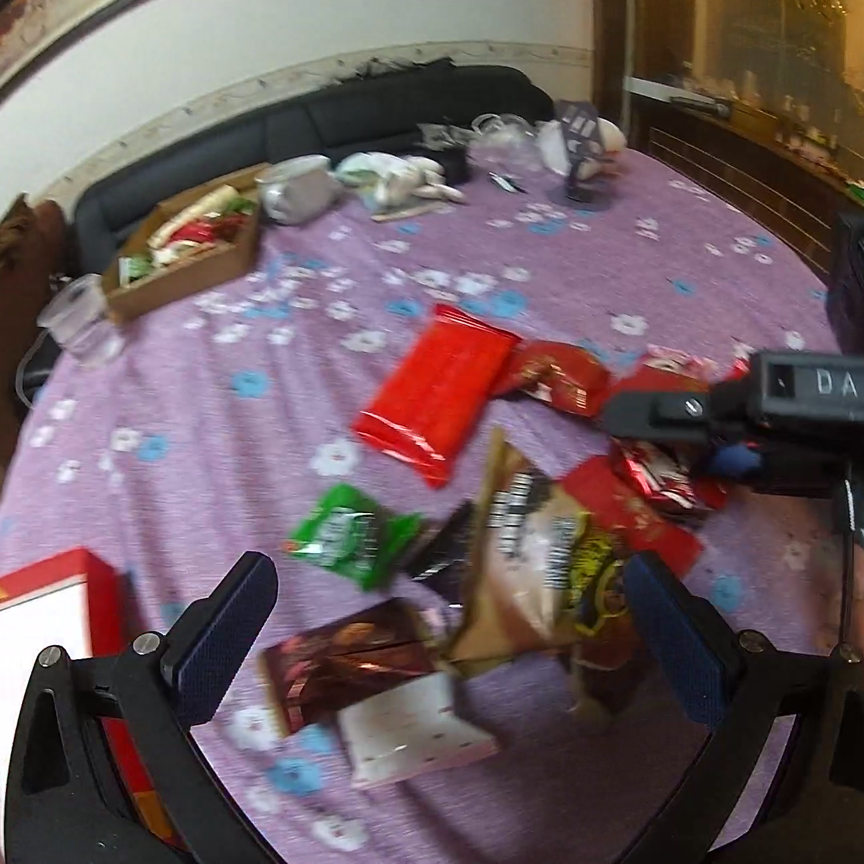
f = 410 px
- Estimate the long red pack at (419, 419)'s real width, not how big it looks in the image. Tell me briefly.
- About 5.1 centimetres across.
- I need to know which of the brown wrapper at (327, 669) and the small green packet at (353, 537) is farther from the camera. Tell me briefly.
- the small green packet
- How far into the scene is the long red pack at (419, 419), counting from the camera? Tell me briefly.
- 20.7 centimetres from the camera.
